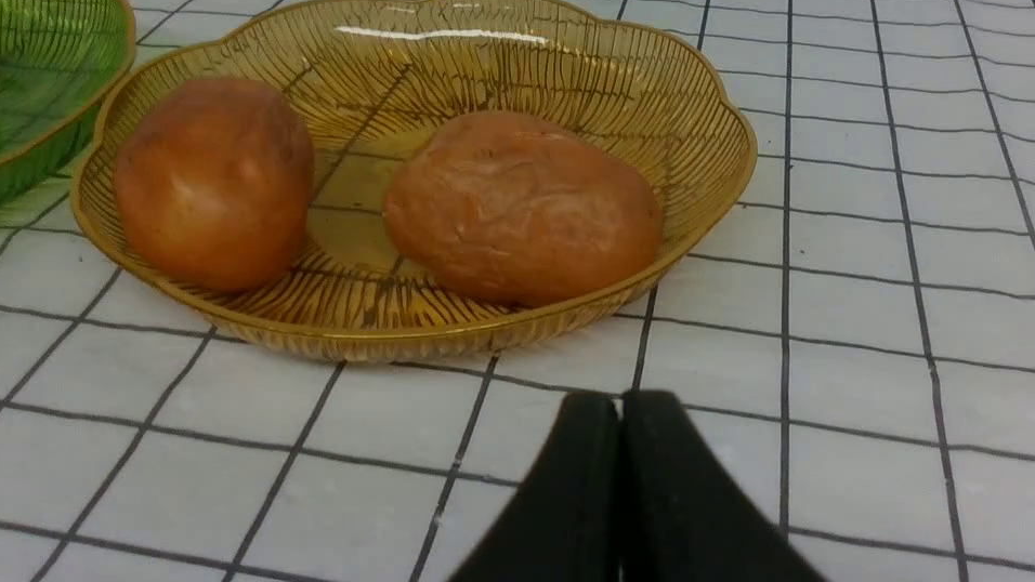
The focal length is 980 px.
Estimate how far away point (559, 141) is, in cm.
32.8
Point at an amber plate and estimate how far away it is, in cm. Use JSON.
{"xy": [387, 64], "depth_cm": 46.9}
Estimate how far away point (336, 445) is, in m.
0.30
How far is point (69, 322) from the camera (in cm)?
33.8
